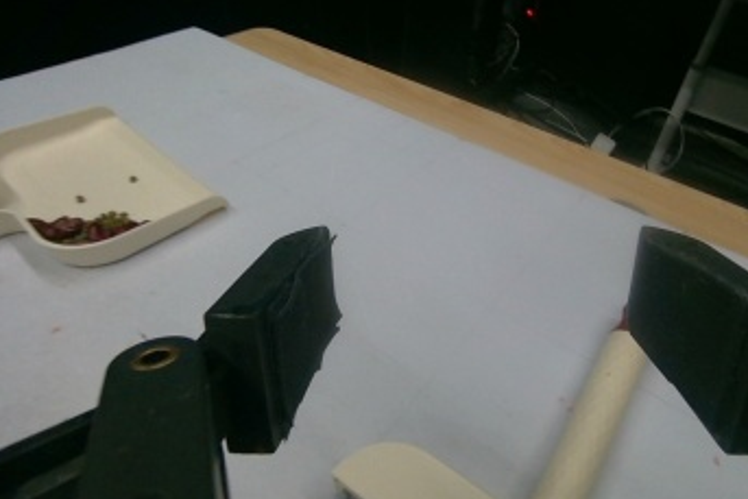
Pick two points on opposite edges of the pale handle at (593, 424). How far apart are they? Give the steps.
True size ≈ 2.0 cm
Opposite edges: (573, 415), (614, 434)
Size in pixels = √((614 - 573)² + (434 - 415)²) = 45 px
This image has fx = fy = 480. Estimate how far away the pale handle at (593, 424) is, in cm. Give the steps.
Depth = focal length · true size / size in pixels = 480 · 2.0 / 45 = 21.3 cm
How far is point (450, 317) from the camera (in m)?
0.279
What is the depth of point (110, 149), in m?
0.378
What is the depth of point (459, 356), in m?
0.260
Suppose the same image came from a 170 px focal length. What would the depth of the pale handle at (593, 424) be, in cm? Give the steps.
Depth = focal length · true size / size in pixels = 170 · 2.0 / 45 = 7.6 cm
